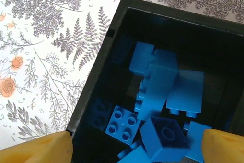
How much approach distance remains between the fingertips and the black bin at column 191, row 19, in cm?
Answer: 7.3
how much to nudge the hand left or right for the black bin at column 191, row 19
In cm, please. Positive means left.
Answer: -4.2
